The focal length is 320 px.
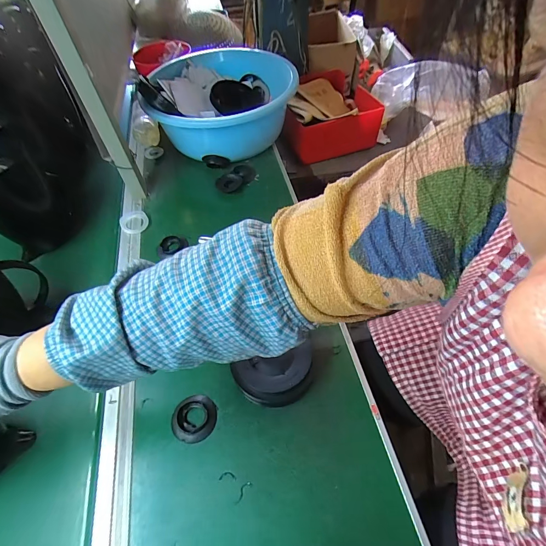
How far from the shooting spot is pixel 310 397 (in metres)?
0.445

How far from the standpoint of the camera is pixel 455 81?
1032 mm

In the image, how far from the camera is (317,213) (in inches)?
9.38

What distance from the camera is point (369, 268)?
218 millimetres

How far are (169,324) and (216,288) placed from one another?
54mm

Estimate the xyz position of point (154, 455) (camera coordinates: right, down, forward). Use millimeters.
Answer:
(-158, 243, 422)

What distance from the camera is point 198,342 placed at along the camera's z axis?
27.1 centimetres

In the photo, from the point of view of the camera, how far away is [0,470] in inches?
16.35

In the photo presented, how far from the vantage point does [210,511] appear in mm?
383

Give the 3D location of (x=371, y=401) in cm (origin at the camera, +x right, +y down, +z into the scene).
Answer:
(13.8, 17.9, 44.3)

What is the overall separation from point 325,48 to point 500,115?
1.051 m

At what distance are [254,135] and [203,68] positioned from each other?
0.308 metres

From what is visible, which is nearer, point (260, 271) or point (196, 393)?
point (260, 271)

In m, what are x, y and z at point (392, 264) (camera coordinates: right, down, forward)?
(0.080, -0.006, 0.211)

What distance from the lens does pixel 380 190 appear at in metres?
0.210

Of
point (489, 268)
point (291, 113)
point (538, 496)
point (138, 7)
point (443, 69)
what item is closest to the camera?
point (489, 268)

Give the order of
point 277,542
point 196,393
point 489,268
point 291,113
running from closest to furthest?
point 489,268 → point 277,542 → point 196,393 → point 291,113

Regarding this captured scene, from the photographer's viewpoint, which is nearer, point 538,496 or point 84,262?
point 538,496

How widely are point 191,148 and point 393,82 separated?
0.698m

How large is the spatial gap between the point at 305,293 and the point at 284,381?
0.722ft

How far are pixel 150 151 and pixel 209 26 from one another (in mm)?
583

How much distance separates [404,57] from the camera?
1154 millimetres

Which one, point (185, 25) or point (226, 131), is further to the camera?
point (185, 25)
